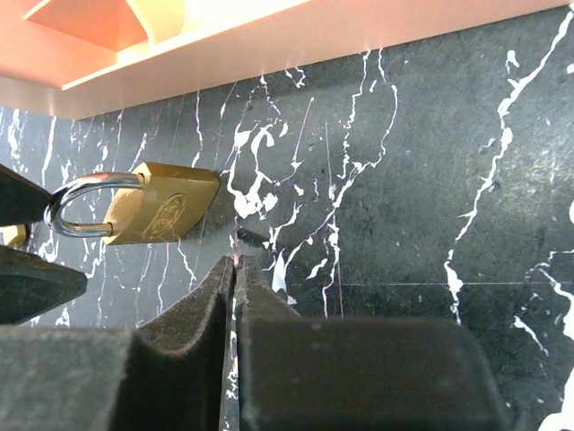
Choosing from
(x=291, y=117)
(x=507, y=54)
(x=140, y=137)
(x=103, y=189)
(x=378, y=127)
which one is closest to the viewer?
(x=507, y=54)

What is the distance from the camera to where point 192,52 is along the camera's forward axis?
0.147 m

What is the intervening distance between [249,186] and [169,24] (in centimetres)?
7.5

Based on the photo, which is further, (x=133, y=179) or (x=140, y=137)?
(x=140, y=137)

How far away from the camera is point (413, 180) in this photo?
132 millimetres

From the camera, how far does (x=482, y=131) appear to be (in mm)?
120

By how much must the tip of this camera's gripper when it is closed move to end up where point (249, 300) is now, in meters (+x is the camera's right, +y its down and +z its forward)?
(0.011, 0.001, -0.054)

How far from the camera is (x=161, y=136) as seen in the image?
0.214 meters

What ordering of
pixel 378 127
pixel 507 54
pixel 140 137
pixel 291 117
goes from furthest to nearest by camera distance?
pixel 140 137 > pixel 291 117 > pixel 378 127 > pixel 507 54

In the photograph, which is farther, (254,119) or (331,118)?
(254,119)

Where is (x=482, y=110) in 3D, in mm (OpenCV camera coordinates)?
(58, -31, 120)

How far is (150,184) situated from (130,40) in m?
0.099

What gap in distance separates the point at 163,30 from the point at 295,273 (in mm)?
112

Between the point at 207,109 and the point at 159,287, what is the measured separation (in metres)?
0.101

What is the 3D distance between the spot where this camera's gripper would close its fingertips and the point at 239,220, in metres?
0.035

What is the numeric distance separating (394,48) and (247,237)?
95 millimetres

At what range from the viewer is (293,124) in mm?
161

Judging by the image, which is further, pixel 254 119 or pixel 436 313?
pixel 254 119

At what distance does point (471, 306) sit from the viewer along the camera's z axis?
0.121 meters

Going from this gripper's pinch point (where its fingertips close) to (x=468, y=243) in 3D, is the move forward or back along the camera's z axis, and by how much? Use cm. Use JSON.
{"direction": "back", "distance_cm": 2.6}

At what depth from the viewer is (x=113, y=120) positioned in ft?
0.804

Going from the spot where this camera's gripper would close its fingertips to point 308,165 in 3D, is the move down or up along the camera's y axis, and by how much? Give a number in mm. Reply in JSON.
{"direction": "up", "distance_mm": 39}

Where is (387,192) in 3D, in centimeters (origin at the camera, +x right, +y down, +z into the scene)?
(3.4, -0.8, 13.7)

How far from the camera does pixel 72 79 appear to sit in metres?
0.200

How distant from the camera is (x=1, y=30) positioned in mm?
171

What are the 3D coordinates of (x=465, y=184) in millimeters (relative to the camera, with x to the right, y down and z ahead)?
(54, -9, 123)

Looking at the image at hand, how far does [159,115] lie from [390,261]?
0.501 feet
